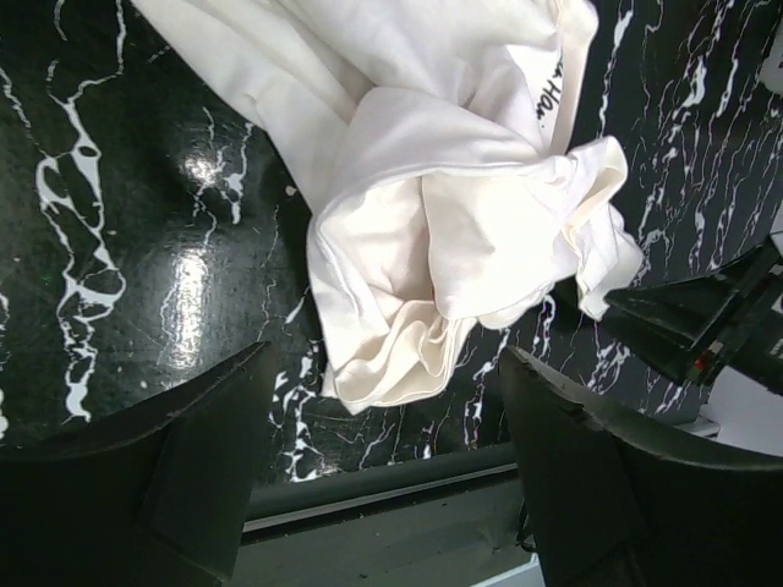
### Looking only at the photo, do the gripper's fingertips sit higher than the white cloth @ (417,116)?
No.

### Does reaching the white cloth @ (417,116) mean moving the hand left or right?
Right.

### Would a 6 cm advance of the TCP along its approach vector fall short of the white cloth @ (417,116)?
Yes.

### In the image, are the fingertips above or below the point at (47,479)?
Above.

